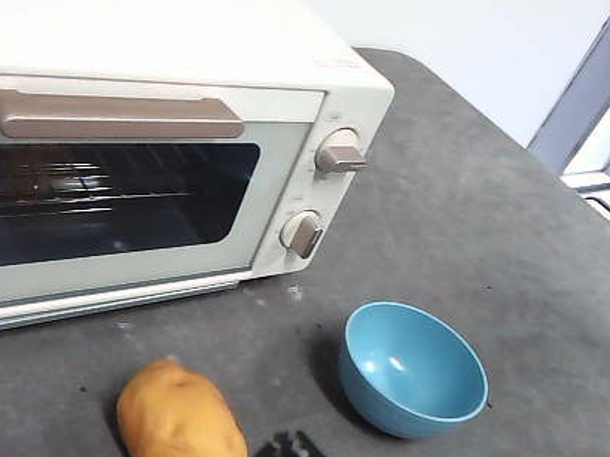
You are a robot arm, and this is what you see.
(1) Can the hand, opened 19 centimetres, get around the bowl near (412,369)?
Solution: Yes.
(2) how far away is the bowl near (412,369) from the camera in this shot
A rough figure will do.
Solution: 56 centimetres.
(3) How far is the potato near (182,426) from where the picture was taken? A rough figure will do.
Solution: 40 centimetres.
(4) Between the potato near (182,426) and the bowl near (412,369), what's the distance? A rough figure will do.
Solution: 23 centimetres.
